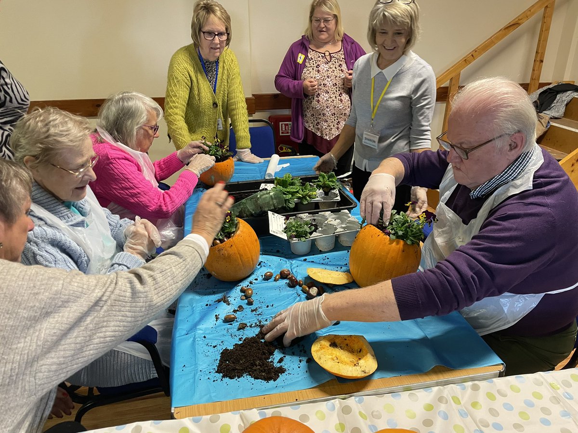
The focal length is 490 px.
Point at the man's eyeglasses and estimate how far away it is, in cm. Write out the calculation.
Position in the image: (461, 149)
Edge pixels: (440, 145), (508, 133)
Size in pixels = √((508 - 440)² + (145 - 133)²) = 69 px
Physical size ≈ 17.8 cm
Depth = focal length × physical size / size in pixels = 490 × 17.8 / 69 = 126.4 cm
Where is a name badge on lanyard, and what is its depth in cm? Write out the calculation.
Position in the image: (371, 133)
Edge pixels: (369, 146), (374, 77)
Size in pixels = √((374 - 369)² + (146 - 77)²) = 69 px
Physical size ≈ 30.6 cm
Depth = focal length × physical size / size in pixels = 490 × 30.6 / 69 = 217.3 cm
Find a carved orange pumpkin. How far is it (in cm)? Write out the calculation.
Position in the image: (381, 257)
Edge pixels: (349, 257), (421, 257)
Size in pixels = 421 - 349 = 72 px
Physical size ≈ 19.8 cm
Depth = focal length × physical size / size in pixels = 490 × 19.8 / 72 = 134.8 cm
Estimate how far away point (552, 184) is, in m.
1.200
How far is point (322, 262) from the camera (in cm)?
153.8
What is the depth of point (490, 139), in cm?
121.0
